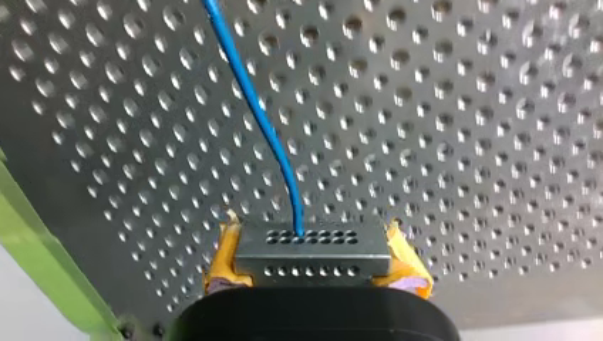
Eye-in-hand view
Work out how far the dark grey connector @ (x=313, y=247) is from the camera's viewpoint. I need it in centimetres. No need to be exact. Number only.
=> 12
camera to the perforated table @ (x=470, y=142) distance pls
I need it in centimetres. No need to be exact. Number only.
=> 23
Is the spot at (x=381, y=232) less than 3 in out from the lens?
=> no
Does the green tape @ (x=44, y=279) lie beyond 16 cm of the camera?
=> yes
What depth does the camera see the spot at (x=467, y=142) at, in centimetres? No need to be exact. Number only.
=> 23
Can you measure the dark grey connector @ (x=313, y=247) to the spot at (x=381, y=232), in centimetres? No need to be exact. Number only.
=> 2
